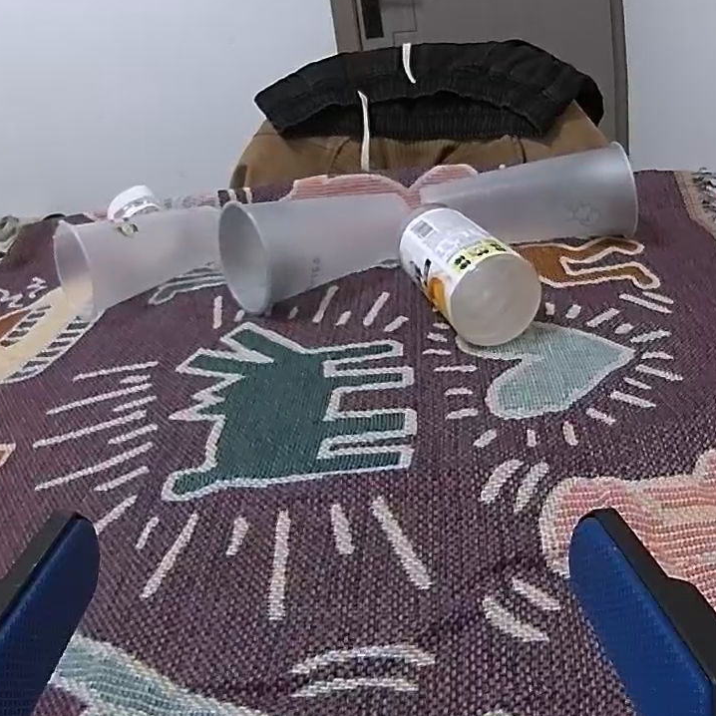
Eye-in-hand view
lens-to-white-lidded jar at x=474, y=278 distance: 35.0 cm
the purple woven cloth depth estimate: 27.4 cm
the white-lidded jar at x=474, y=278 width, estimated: 5.5 cm
